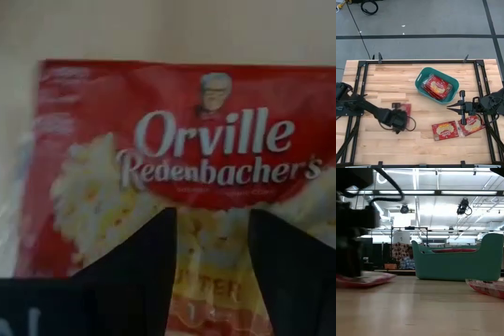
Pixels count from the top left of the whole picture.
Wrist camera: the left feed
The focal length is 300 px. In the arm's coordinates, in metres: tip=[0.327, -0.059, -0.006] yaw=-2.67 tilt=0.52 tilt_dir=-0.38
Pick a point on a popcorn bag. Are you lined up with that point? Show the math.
Popcorn bag: at (211, 168)
Where the gripper would land: (217, 223)
Offset right in the image ≈ 0.000 m
Offset up in the image ≈ 0.019 m
Image right, in the arm's axes = (cos(yaw), sin(yaw)) = (cos(-2.67), sin(-2.67)) = (-0.891, -0.454)
Image up, in the arm's axes = (-sin(yaw), cos(yaw)) = (0.454, -0.891)
Move = offset right * image right + offset up * image up = 0.000 * (-0.891, -0.454) + 0.019 * (0.454, -0.891) = (0.009, -0.017) m
New position = tip + move = (0.327, -0.059) + (0.009, -0.017) = (0.336, -0.076) m
Length of the move = sqrt(0.009^2 + (-0.017)^2) = 0.019 m
Lined up (within 0.02 m)? 0.019 < 0.02, so yes
